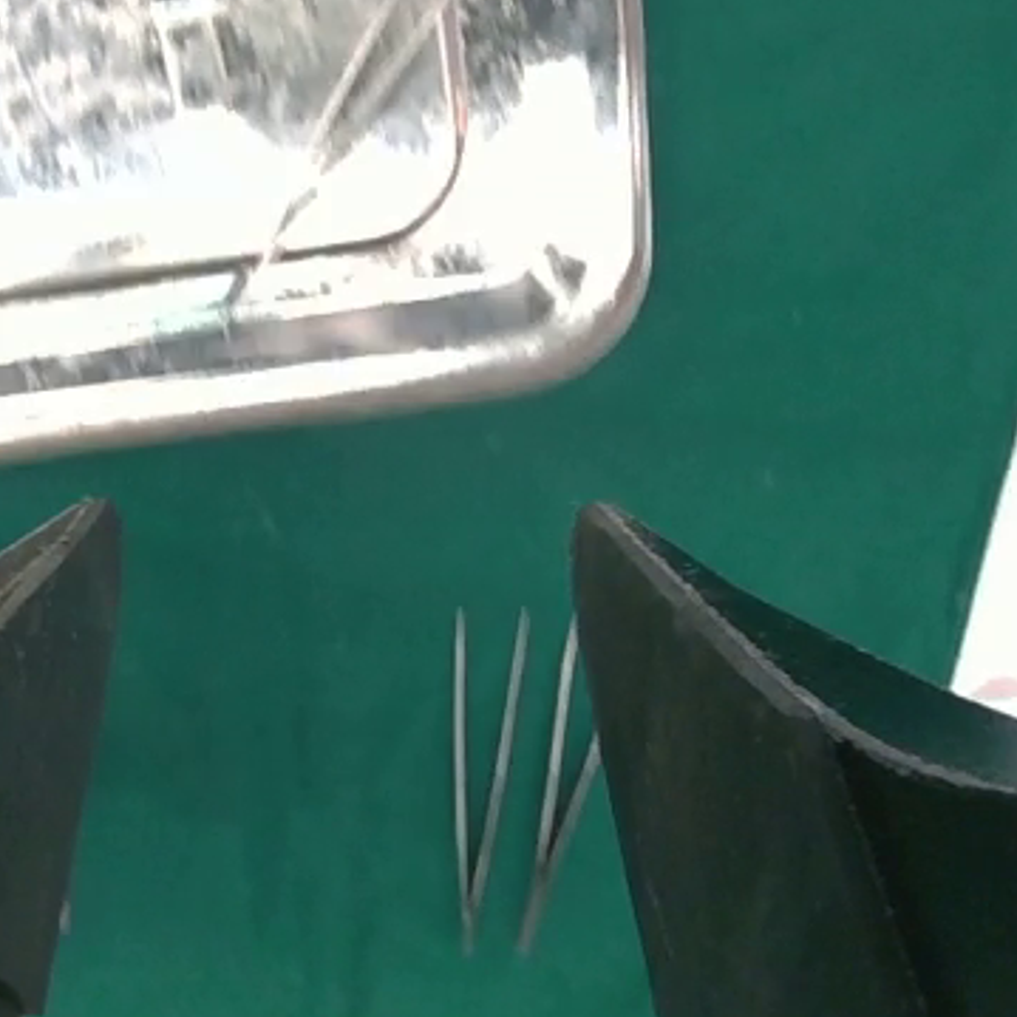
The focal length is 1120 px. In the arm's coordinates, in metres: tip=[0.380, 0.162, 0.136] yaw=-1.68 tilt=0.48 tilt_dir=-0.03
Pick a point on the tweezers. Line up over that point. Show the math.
Tweezers: pixel (474, 873)
Spot straight below the gripper: (371, 274)
Error right in the image: about 0.033 m
Error up in the image: about -0.198 m
Image right, in the arm's axes = (cos(yaw), sin(yaw)) = (cos(-1.68), sin(-1.68)) = (-0.109, -0.994)
Image up, in the arm's axes = (-sin(yaw), cos(yaw)) = (0.994, -0.109)
Move = error right * image right + error up * image up = 0.033 * (-0.109, -0.994) + (-0.198) * (0.994, -0.109) = (-0.200, -0.011) m
New position = tip + move = (0.380, 0.162) + (-0.200, -0.011) = (0.180, 0.151) m
Length of the move = sqrt((-0.200)^2 + (-0.011)^2) = 0.200 m
Lined up already (within 0.02 m)? 0.200 >= 0.02, so no
